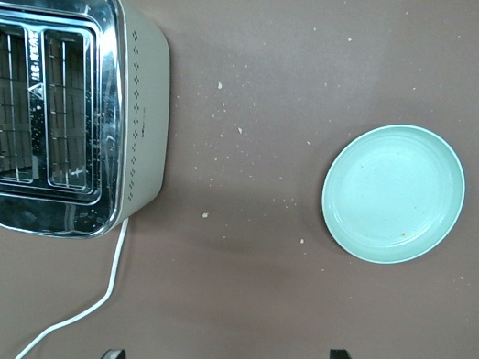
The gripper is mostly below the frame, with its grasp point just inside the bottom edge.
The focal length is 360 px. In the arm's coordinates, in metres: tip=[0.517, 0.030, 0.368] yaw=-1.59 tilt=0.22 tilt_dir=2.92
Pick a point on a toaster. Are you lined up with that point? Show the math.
Toaster: pixel (63, 78)
Going straight down, the gripper lands at: (255, 189)
Offset right in the image: about -0.176 m
Offset up in the image: about 0.144 m
Image right, in the arm's axes = (cos(yaw), sin(yaw)) = (cos(-1.59), sin(-1.59)) = (-0.019, -1.000)
Image up, in the arm's axes = (-sin(yaw), cos(yaw)) = (1.000, -0.019)
Move = offset right * image right + offset up * image up = -0.176 * (-0.019, -1.000) + 0.144 * (1.000, -0.019) = (0.147, 0.173) m
New position = tip + move = (0.517, 0.030) + (0.147, 0.173) = (0.664, 0.203) m
Distance to move = sqrt(0.147^2 + 0.173^2) = 0.227 m
Lined up (within 0.02 m)? 0.227 >= 0.02, so no
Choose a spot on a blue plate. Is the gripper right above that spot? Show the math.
Blue plate: pixel (393, 187)
Going straight down, the gripper lands at: (255, 189)
Offset right in the image: about 0.198 m
Offset up in the image: about 0.002 m
Image right, in the arm's axes = (cos(yaw), sin(yaw)) = (cos(-1.59), sin(-1.59)) = (-0.019, -1.000)
Image up, in the arm's axes = (-sin(yaw), cos(yaw)) = (1.000, -0.019)
Move = offset right * image right + offset up * image up = 0.198 * (-0.019, -1.000) + 0.002 * (1.000, -0.019) = (-0.002, -0.198) m
New position = tip + move = (0.517, 0.030) + (-0.002, -0.198) = (0.515, -0.168) m
Distance to move = sqrt((-0.002)^2 + (-0.198)^2) = 0.198 m
Lined up (within 0.02 m)? 0.198 >= 0.02, so no
